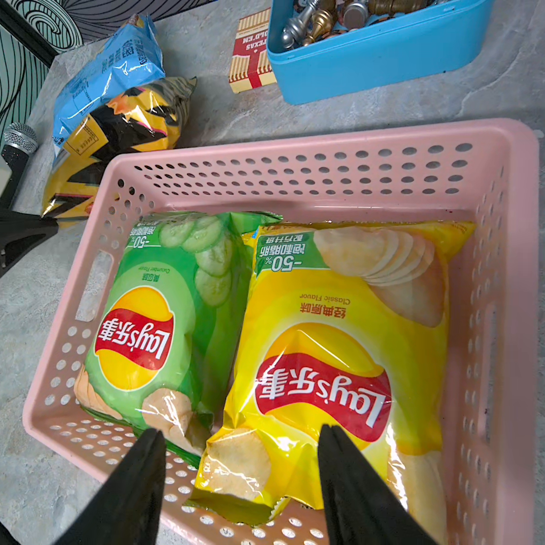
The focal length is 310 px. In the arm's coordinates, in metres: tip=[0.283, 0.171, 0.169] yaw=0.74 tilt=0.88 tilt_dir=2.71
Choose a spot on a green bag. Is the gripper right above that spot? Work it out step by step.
Green bag: at (164, 320)
Spot straight below the gripper: (308, 414)
Offset right in the image ~ -0.110 m
Offset up in the image ~ 0.059 m
Image right, in the arm's axes = (cos(yaw), sin(yaw)) = (cos(0.74), sin(0.74)) = (0.738, 0.674)
Image up, in the arm's axes = (-sin(yaw), cos(yaw)) = (-0.674, 0.738)
Move = offset right * image right + offset up * image up = -0.110 * (0.738, 0.674) + 0.059 * (-0.674, 0.738) = (-0.121, -0.031) m
Goal = tip + move = (0.283, 0.171) + (-0.121, -0.031) = (0.162, 0.140) m
Length of the move = sqrt((-0.121)**2 + (-0.031)**2) = 0.125 m
Lined up (within 0.02 m)? 0.125 >= 0.02, so no
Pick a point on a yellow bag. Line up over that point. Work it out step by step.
Yellow bag: at (348, 339)
Spot straight below the gripper: (308, 414)
Offset right in the image ~ 0.026 m
Offset up in the image ~ 0.040 m
Image right, in the arm's axes = (cos(yaw), sin(yaw)) = (cos(0.74), sin(0.74)) = (0.738, 0.674)
Image up, in the arm's axes = (-sin(yaw), cos(yaw)) = (-0.674, 0.738)
Move = offset right * image right + offset up * image up = 0.026 * (0.738, 0.674) + 0.040 * (-0.674, 0.738) = (-0.008, 0.047) m
Goal = tip + move = (0.283, 0.171) + (-0.008, 0.047) = (0.275, 0.218) m
Length of the move = sqrt((-0.008)**2 + 0.047**2) = 0.048 m
Lined up before moving (within 0.02 m)? 0.048 >= 0.02, so no
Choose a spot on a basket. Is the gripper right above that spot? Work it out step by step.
Basket: at (337, 146)
Spot straight below the gripper: (308, 414)
Offset right in the image ~ 0.032 m
Offset up in the image ~ 0.169 m
Image right, in the arm's axes = (cos(yaw), sin(yaw)) = (cos(0.74), sin(0.74)) = (0.738, 0.674)
Image up, in the arm's axes = (-sin(yaw), cos(yaw)) = (-0.674, 0.738)
Move = offset right * image right + offset up * image up = 0.032 * (0.738, 0.674) + 0.169 * (-0.674, 0.738) = (-0.090, 0.146) m
Goal = tip + move = (0.283, 0.171) + (-0.090, 0.146) = (0.193, 0.317) m
Length of the move = sqrt((-0.090)**2 + 0.146**2) = 0.172 m
Lined up (within 0.02 m)? 0.172 >= 0.02, so no
